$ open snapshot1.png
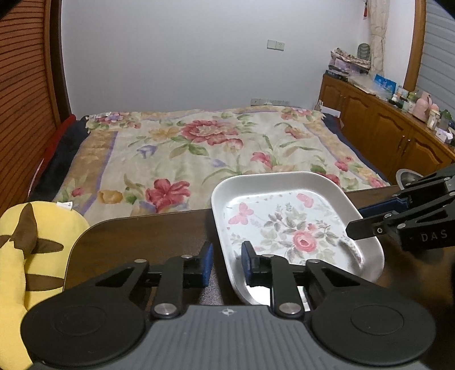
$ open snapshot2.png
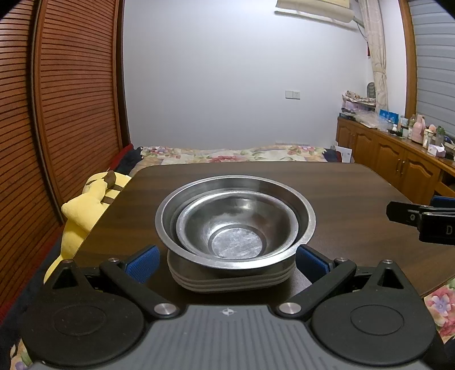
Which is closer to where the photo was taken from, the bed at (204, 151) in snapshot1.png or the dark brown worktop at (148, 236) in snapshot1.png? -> the dark brown worktop
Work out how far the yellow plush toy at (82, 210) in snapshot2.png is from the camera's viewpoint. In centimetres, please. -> approximately 46.4 centimeters
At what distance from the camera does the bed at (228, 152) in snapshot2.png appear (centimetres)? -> approximately 154.7 centimeters
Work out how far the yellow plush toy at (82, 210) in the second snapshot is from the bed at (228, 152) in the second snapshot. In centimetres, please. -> approximately 120.5 centimeters
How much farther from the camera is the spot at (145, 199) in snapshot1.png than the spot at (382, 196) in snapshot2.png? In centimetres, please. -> 18.2 centimeters
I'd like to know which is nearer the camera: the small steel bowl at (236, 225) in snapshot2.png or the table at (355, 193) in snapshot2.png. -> the small steel bowl
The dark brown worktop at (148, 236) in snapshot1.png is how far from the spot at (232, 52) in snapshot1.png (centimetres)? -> approximately 185.5 centimeters
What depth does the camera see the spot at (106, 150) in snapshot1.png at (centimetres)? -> approximately 72.6 centimeters
